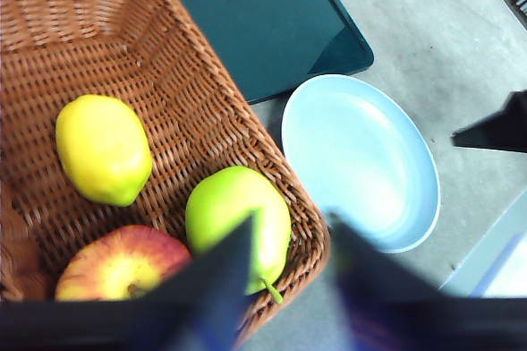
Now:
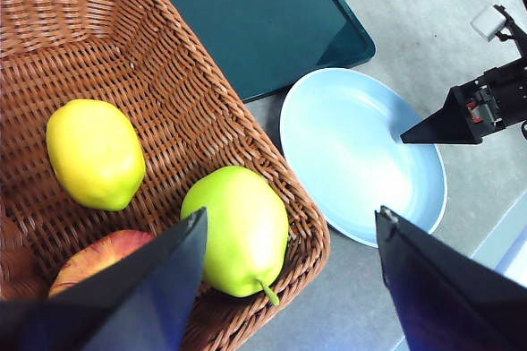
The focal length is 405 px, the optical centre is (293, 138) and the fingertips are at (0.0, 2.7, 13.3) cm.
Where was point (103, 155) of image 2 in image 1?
[113, 152]
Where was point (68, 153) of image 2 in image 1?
[78, 148]
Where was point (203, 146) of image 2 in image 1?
[207, 146]
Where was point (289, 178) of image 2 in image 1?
[292, 180]
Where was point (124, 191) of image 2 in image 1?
[132, 187]
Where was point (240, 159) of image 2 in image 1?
[243, 160]
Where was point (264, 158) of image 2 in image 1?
[267, 159]
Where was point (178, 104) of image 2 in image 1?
[183, 103]
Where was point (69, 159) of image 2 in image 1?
[78, 154]
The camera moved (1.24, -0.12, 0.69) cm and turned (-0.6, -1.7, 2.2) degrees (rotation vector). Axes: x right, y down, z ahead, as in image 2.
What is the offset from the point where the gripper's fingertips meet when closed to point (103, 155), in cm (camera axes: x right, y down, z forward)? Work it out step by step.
Match in image 1: (113, 152)
Lens distortion: small
Corrected for the turn = (113, 152) rotated by (0.6, 1.7, -2.2) degrees = (128, 154)
Shift in x = 128 - 103 = 25 px
Pixels from centre = 128 - 293 = -165 px
Depth = (focal length × move right - pixels from centre × move ahead) / shift = (405 × 1.24 - (-165) × 0.69) / 25 = (502.2 - (-113.85)) / 25 = 616.05 / 25 = 24.6 cm
Right of the camera = (x - centre x) × depth / focal length = (103 - 293) × 24.6 / 405 = -11.5 cm
Down from the camera = (y - centre y) × depth / focal length = (155 - 138) × 24.6 / 405 = 1.0 cm
Offset = (right, down, depth) - fingertips = (-11.5, 1.0, 24.6) - (0.0, 2.7, 13.3) = (-11.5, -1.7, 11.3) cm
Between the fingers? no
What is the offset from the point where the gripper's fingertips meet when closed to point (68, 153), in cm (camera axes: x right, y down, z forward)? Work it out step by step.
Match in image 1: (78, 148)
Lens distortion: small
Corrected for the turn = (78, 148) rotated by (0.6, 1.7, -2.2) degrees = (94, 152)
Shift in x = 94 - 68 = 26 px
Pixels from centre = 94 - 293 = -199 px
Depth = (focal length × move right - pixels from centre × move ahead) / shift = (405 × 1.24 - (-199) × 0.69) / 26 = (502.2 - (-137.31)) / 26 = 639.51 / 26 = 24.6 cm
Right of the camera ≈ -13.5 cm
Down from the camera ≈ 0.9 cm
Offset = (right, down, depth) - fingertips = (-13.5, 0.9, 24.6) - (0.0, 2.7, 13.3) = (-13.5, -1.8, 11.3) cm
Between the fingers? no
